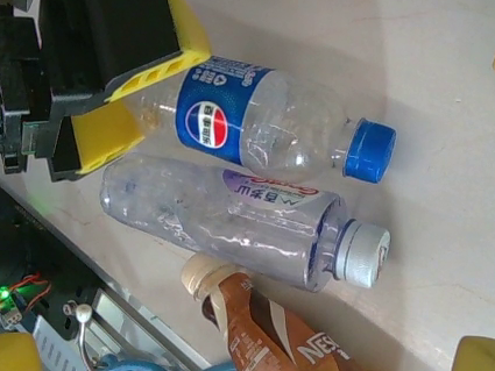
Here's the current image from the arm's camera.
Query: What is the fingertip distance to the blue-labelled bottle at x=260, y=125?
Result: 158 mm, roughly.
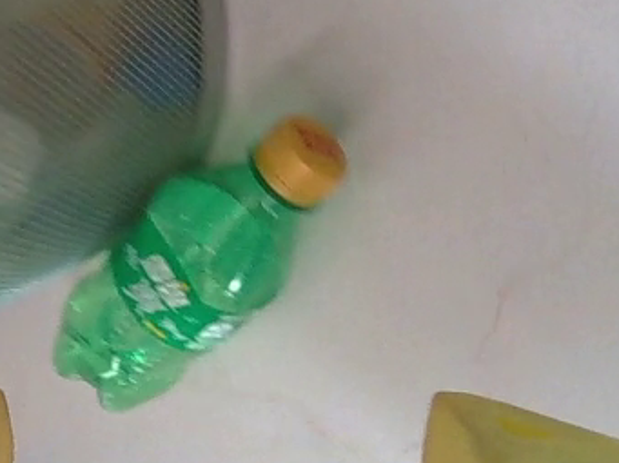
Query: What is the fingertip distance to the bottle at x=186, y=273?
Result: 167 mm, roughly.
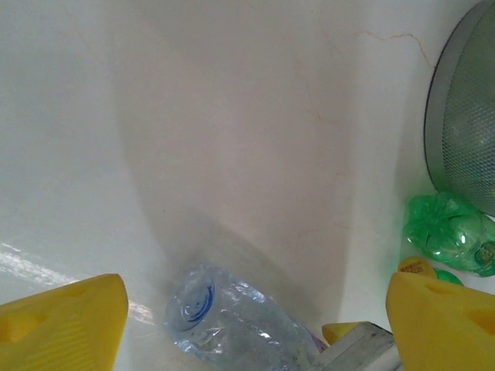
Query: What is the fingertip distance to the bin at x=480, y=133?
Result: 254 mm, roughly.
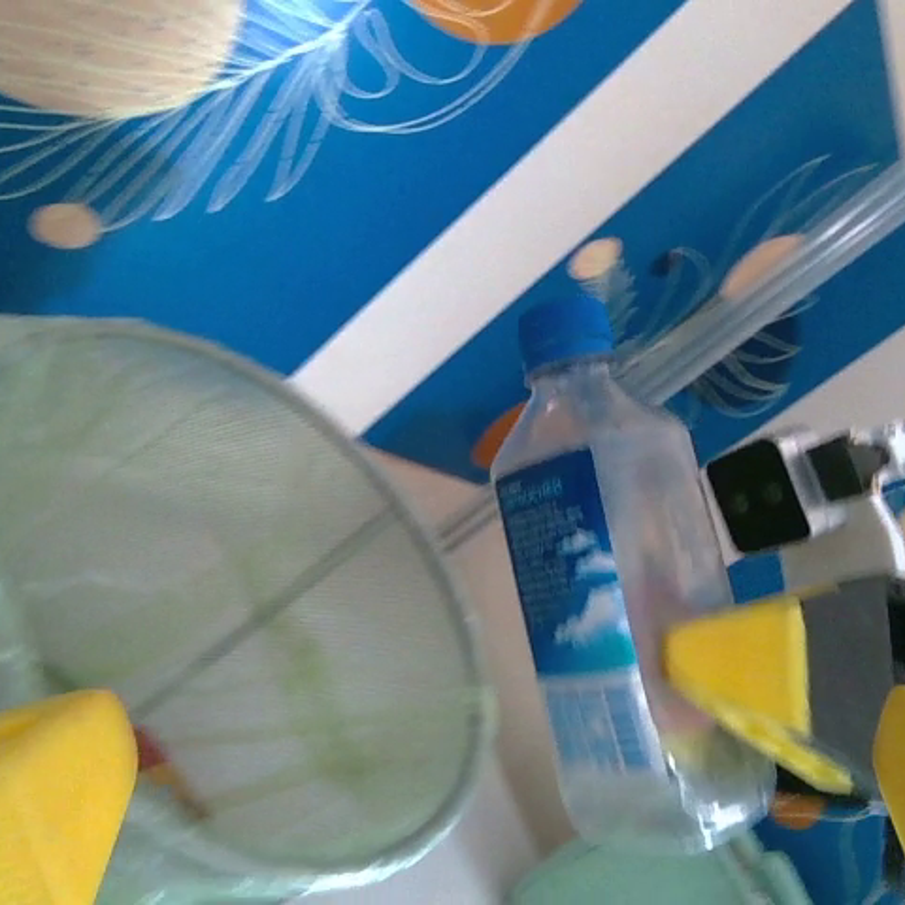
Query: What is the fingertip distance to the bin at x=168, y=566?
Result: 417 mm, roughly.
